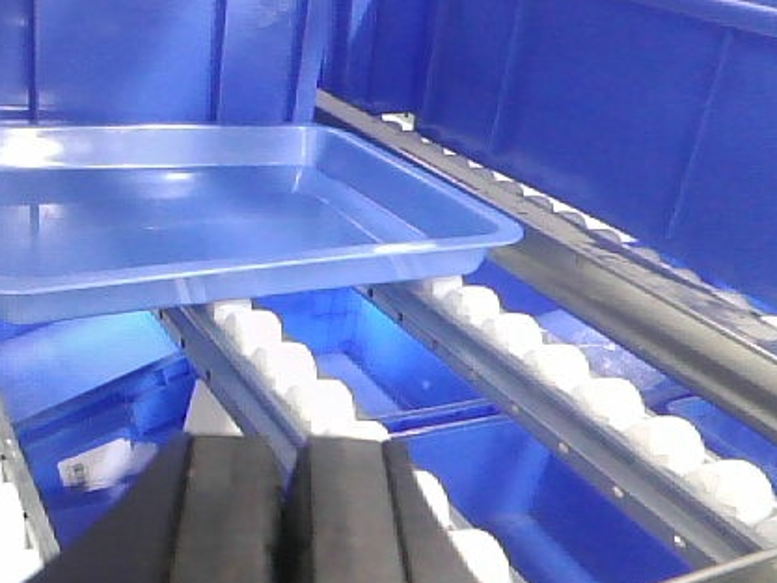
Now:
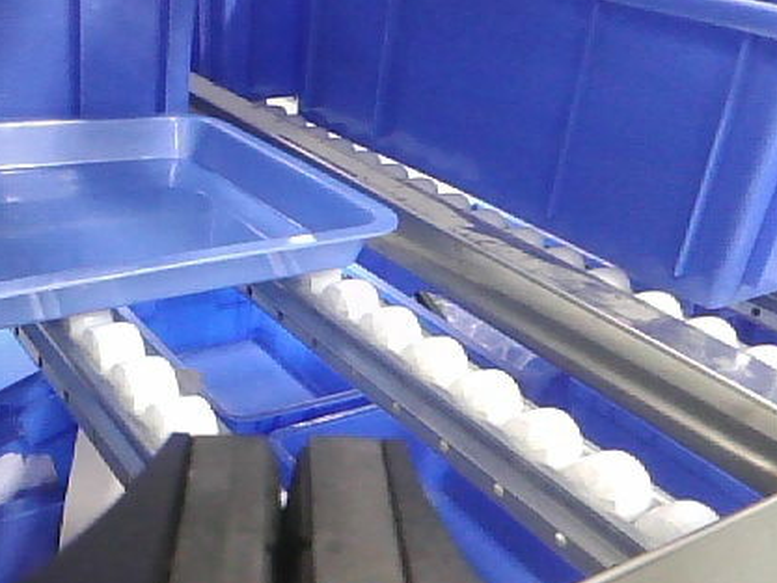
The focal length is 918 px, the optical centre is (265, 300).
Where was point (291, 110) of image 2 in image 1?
[407, 126]
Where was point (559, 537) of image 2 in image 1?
[678, 539]
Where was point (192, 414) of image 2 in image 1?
[332, 399]
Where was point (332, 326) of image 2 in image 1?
[453, 329]
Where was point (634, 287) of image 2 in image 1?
[755, 311]
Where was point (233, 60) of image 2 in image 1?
[354, 76]
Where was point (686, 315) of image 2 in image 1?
out of view
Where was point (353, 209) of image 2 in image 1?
[475, 219]
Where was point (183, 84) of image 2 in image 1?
[311, 96]
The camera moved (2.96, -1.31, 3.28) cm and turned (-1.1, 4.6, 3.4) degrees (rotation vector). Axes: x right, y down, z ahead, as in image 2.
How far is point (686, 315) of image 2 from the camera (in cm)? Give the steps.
In image 1: out of view, so can't triangulate
Estimated depth ≈ 56.6 cm
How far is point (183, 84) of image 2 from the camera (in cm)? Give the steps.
In image 1: (311, 96)
Lens distortion: small
Without the rotation = (311, 96) rotated by (1.1, -4.6, -3.4) degrees = (225, 77)
Parallax in x = 225 - 183 = 42 px
Pixels from centre = 225 - 265 = -40 px
Depth = (focal length × move right - pixels from centre × move ahead) / parallax = (918 × 2.96 - (-40) × 3.28) / 42 = (2717.28 - (-131.2)) / 42 = 2848.48 / 42 = 67.8 cm
